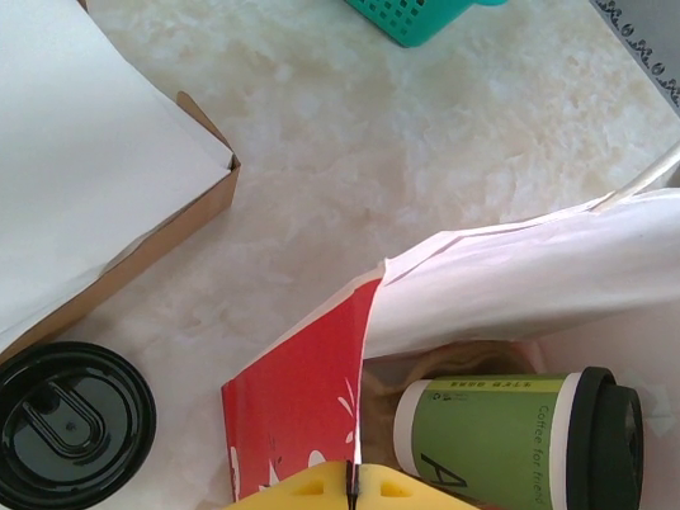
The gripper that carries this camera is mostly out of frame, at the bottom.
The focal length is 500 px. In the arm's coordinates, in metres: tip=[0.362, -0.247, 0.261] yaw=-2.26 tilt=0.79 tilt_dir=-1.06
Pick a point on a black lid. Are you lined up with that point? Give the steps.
Black lid: at (60, 421)
Spot straight below the gripper: (221, 459)
Error right in the picture ≈ -0.090 m
Error up in the picture ≈ 0.021 m
Picture right, in the arm's axes = (cos(yaw), sin(yaw)) = (cos(-2.26), sin(-2.26)) = (-0.636, -0.772)
Picture up, in the arm's axes = (-sin(yaw), cos(yaw)) = (0.772, -0.636)
Move = error right × picture right + error up × picture up = -0.090 × (-0.636, -0.772) + 0.021 × (0.772, -0.636) = (0.073, 0.056) m
New position = tip + move = (0.362, -0.247) + (0.073, 0.056) = (0.435, -0.191) m
Length of the move = √(0.073² + 0.056²) = 0.092 m
Lined up (within 0.02 m)? 0.092 ≥ 0.02, so no
